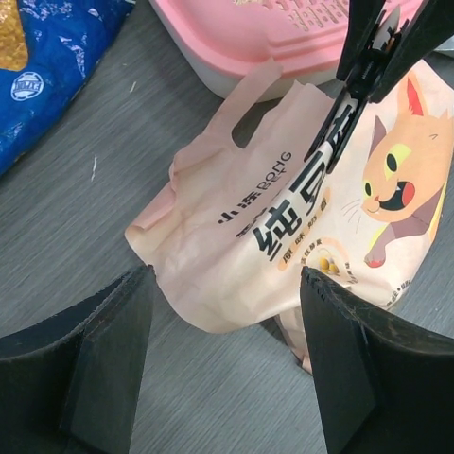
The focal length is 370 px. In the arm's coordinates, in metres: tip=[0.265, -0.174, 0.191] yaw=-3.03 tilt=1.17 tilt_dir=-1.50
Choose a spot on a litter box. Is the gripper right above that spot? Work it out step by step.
Litter box: pixel (225, 37)
Spot straight below the gripper: (222, 283)
Offset right in the image ≈ 0.005 m
Offset up in the image ≈ 0.189 m
Image right, in the arm's axes = (cos(yaw), sin(yaw)) = (cos(-3.03), sin(-3.03)) = (-0.994, -0.111)
Image up, in the arm's axes = (-sin(yaw), cos(yaw)) = (0.111, -0.994)
Move = offset right × image right + offset up × image up = 0.005 × (-0.994, -0.111) + 0.189 × (0.111, -0.994) = (0.016, -0.188) m
Target = tip + move = (0.265, -0.174) + (0.016, -0.188) = (0.281, -0.362) m
Length of the move = √(0.016² + (-0.188)²) = 0.189 m
Lined up (within 0.02 m)? 0.189 ≥ 0.02, so no
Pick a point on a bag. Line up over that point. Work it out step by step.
Bag: pixel (229, 234)
Spot straight below the gripper: (222, 283)
Offset right in the image ≈ 0.006 m
Offset up in the image ≈ 0.032 m
Image right, in the arm's axes = (cos(yaw), sin(yaw)) = (cos(-3.03), sin(-3.03)) = (-0.994, -0.111)
Image up, in the arm's axes = (-sin(yaw), cos(yaw)) = (0.111, -0.994)
Move = offset right × image right + offset up × image up = 0.006 × (-0.994, -0.111) + 0.032 × (0.111, -0.994) = (-0.002, -0.032) m
Target = tip + move = (0.265, -0.174) + (-0.002, -0.032) = (0.263, -0.206) m
Length of the move = √((-0.002)² + (-0.032)²) = 0.032 m
Lined up before moving (within 0.02 m)? 0.032 ≥ 0.02, so no
